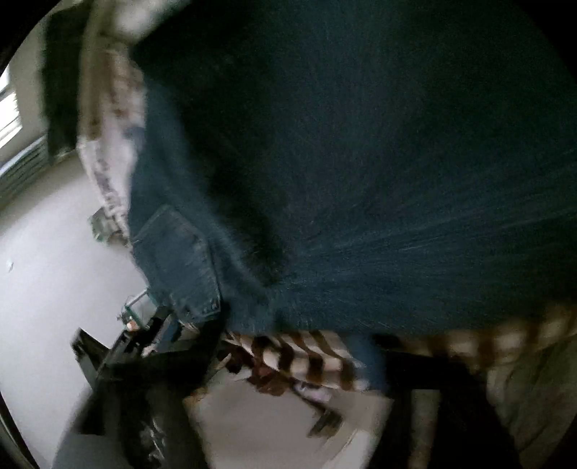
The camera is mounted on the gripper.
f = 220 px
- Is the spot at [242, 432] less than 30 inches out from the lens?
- no
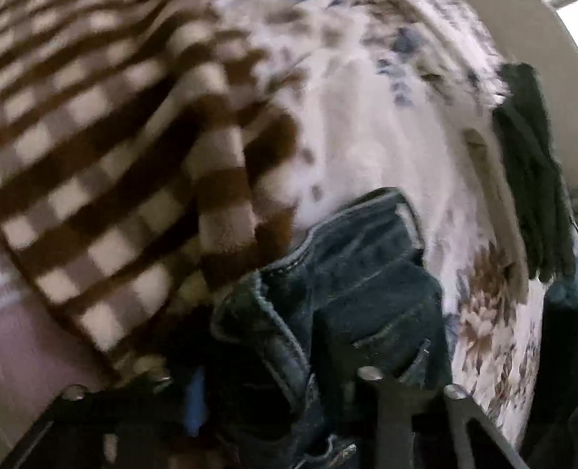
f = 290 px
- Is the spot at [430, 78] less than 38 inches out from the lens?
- yes
